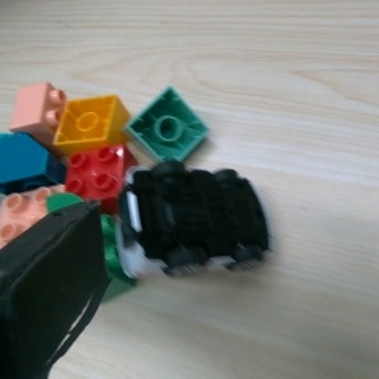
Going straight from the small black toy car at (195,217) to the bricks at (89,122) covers four inches.
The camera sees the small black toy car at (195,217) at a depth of five inches.
